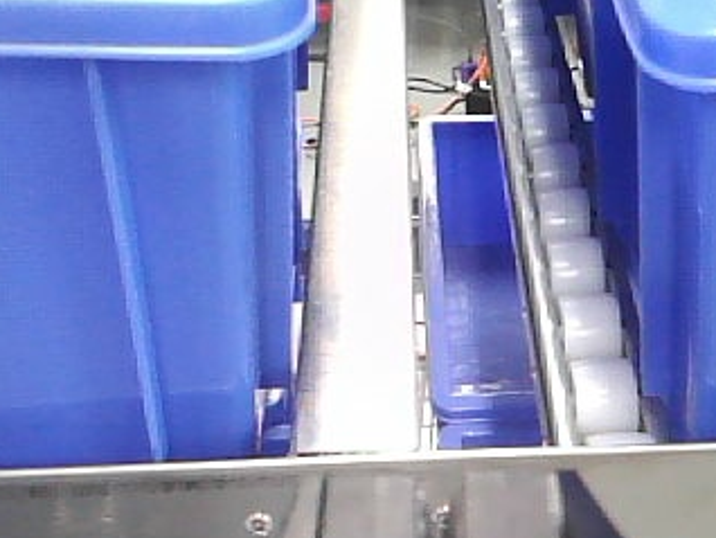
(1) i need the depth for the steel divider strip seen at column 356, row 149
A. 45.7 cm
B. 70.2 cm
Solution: A.
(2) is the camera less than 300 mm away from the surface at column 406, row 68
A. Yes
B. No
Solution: B.
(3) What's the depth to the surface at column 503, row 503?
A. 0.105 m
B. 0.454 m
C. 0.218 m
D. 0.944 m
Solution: A.
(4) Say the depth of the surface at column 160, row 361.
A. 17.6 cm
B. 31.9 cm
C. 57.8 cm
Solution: B.
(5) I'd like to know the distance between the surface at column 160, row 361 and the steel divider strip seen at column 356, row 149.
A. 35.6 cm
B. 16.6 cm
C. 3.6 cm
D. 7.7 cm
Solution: B.
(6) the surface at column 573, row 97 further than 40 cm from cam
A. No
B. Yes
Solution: B.
